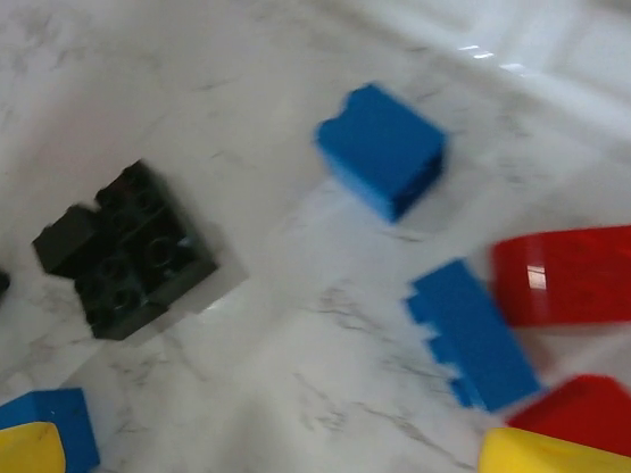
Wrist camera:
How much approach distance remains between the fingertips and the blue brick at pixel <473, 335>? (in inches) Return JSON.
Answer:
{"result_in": 2}
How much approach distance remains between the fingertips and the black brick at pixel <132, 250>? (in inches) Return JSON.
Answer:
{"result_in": 5}
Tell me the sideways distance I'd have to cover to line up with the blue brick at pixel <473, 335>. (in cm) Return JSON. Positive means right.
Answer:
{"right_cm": 6}
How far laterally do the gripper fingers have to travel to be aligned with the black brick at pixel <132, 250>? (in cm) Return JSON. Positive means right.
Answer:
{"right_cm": -6}
